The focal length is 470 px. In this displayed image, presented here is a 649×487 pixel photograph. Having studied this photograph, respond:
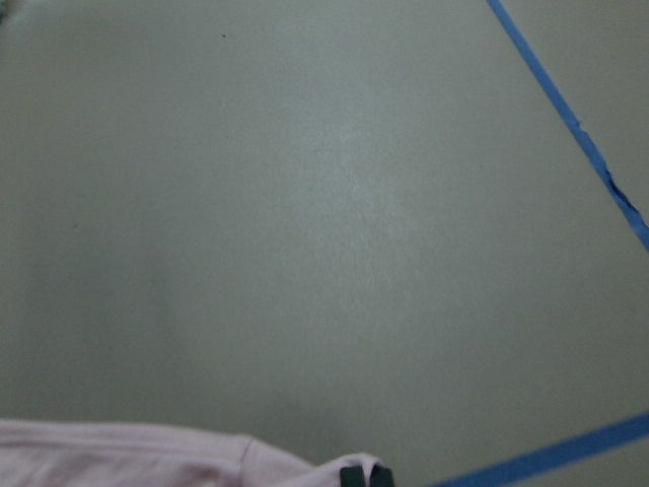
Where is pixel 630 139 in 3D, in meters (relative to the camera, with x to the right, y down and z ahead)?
(0.206, -0.069, 0.316)

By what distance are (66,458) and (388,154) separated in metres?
0.244

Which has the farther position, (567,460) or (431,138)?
(431,138)

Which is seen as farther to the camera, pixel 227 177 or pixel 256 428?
pixel 227 177

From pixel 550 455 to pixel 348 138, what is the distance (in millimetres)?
214

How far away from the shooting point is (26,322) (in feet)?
0.828

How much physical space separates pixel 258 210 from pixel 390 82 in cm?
13.9

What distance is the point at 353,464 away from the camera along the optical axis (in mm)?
206

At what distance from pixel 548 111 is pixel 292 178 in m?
0.185

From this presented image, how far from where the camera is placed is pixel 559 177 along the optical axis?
0.301 metres

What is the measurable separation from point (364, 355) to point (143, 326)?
0.119 meters

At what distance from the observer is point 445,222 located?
284 mm

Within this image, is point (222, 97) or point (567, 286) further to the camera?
point (222, 97)

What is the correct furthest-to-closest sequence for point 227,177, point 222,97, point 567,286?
point 222,97 > point 227,177 > point 567,286

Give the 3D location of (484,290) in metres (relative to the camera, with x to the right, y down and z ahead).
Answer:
(0.089, 0.027, 0.264)

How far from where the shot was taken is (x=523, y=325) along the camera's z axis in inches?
10.03

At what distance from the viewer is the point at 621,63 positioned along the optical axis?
34.9cm

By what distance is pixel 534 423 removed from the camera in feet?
0.759

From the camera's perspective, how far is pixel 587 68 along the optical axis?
0.346 metres

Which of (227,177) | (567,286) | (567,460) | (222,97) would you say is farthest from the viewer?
(222,97)

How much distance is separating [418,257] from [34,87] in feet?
0.952

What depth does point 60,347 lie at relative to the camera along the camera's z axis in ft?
0.808

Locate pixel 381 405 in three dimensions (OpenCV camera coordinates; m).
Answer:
(0.028, 0.082, 0.234)
